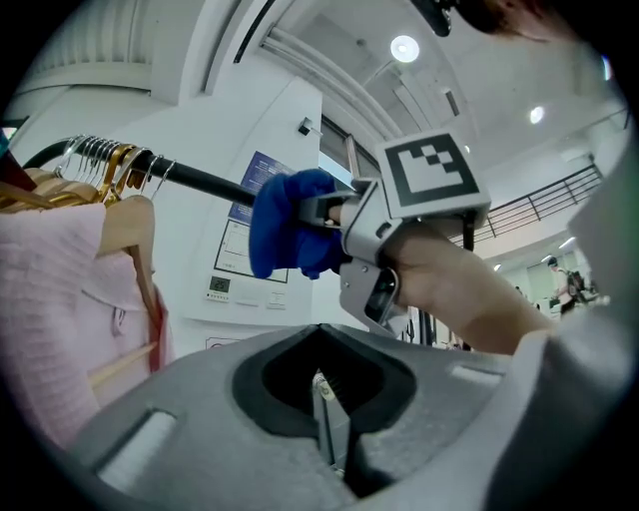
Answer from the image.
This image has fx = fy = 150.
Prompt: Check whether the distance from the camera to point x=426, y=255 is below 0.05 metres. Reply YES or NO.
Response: NO

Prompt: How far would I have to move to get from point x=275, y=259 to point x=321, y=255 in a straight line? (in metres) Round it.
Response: It's about 0.05 metres.

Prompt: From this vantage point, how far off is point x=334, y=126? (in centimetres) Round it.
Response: 238 centimetres, roughly.

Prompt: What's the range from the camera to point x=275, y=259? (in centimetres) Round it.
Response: Roughly 16 centimetres from the viewpoint.

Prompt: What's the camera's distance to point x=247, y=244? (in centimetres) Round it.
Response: 57 centimetres, roughly.

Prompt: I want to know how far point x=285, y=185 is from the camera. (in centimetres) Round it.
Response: Maybe 15 centimetres.

